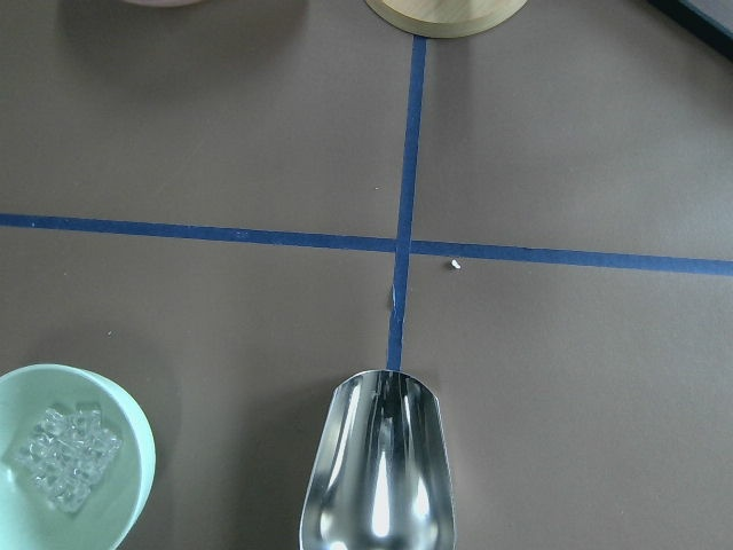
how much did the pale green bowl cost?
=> Can't tell from the photo.
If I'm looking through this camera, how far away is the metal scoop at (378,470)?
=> Around 34.9 cm
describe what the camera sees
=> A shiny metal scoop over a grey-brown table marked with blue tape, with a pale green bowl of clear cube-like pieces at the lower left and parts of other objects along the top edge.
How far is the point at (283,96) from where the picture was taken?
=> Around 40.3 cm
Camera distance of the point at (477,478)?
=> Around 36.8 cm
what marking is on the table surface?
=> Crossing blue tape lines
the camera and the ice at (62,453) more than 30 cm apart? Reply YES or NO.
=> YES
